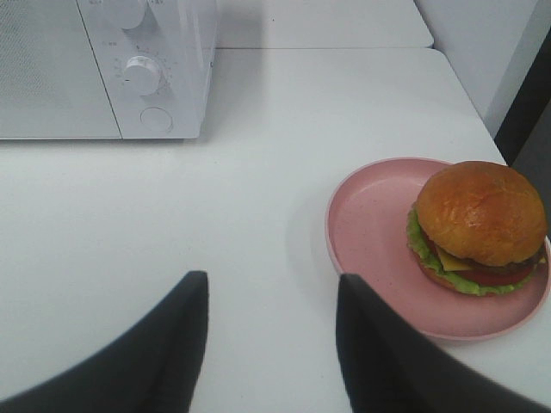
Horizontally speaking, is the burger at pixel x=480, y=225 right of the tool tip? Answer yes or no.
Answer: Yes.
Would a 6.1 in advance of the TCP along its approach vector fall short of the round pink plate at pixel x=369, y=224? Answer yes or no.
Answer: Yes.
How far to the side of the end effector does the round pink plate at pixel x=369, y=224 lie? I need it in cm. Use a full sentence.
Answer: For the fingers to line up with the round pink plate at pixel x=369, y=224, the hand should shift 10.0 cm to the right.
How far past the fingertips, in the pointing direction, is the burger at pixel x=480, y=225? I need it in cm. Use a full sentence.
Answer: Projected onto the approach axis, the distance from the fingertips to the burger at pixel x=480, y=225 comes to 19.8 cm.
